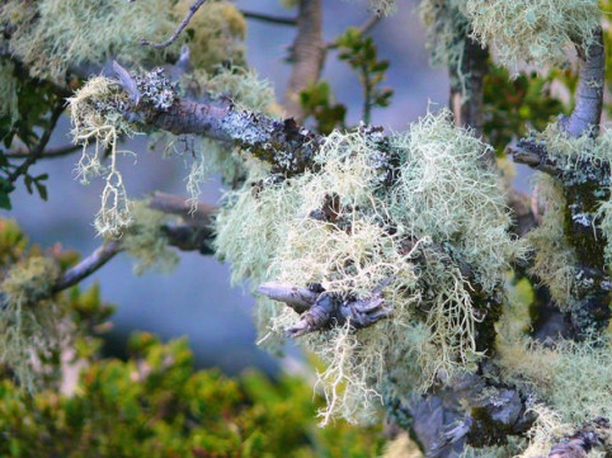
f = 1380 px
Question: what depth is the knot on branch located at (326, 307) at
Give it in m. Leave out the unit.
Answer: 0.755

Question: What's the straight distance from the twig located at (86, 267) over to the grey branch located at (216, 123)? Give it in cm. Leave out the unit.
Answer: 29.7

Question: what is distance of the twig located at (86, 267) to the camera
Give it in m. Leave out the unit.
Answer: 1.121

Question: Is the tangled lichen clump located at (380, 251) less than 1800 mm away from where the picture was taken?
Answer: yes

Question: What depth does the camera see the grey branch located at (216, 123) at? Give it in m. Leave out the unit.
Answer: 0.873

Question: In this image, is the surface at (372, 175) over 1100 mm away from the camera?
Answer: no

